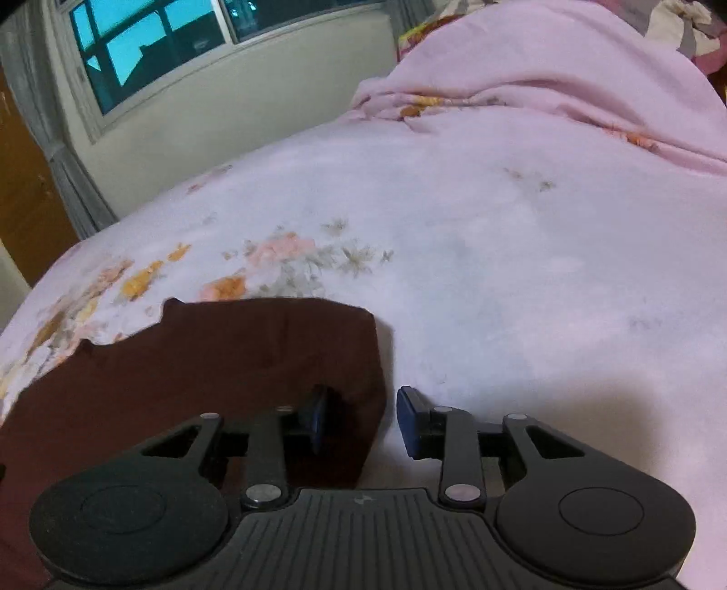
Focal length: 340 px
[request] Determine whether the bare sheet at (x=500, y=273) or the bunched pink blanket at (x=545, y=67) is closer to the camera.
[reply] Out of the bare sheet at (x=500, y=273) and the bunched pink blanket at (x=545, y=67), closest to the camera is the bare sheet.
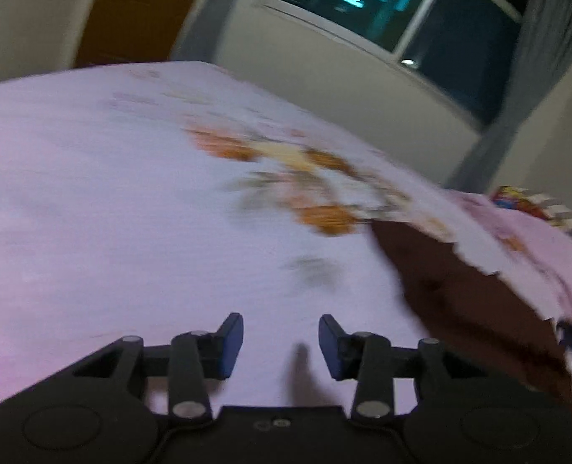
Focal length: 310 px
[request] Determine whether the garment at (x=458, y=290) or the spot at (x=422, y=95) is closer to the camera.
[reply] Out of the garment at (x=458, y=290) and the spot at (x=422, y=95), closest to the camera is the garment at (x=458, y=290).
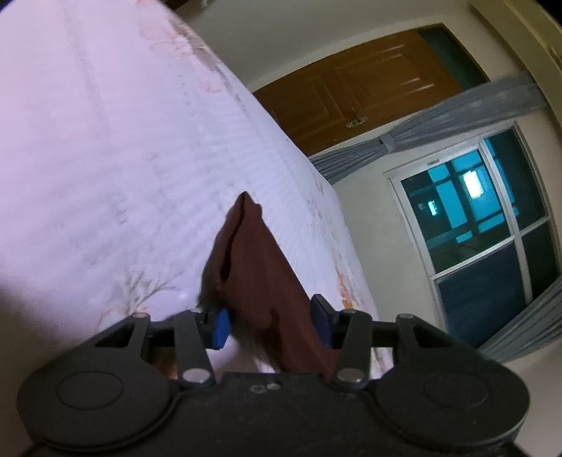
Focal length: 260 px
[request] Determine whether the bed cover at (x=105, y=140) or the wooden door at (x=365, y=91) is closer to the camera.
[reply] Out of the bed cover at (x=105, y=140) and the wooden door at (x=365, y=91), closest to the camera is the bed cover.
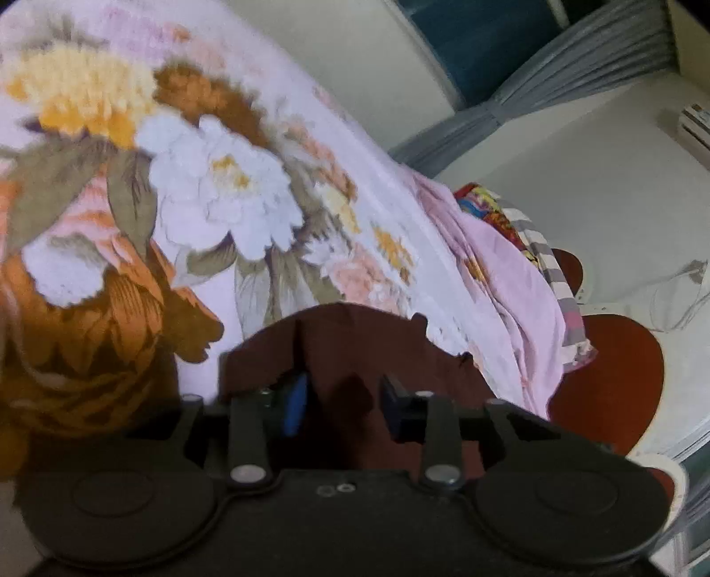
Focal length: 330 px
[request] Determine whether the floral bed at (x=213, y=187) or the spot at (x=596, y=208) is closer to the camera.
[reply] Out of the floral bed at (x=213, y=187) and the spot at (x=596, y=208), closest to the camera is the floral bed at (x=213, y=187).
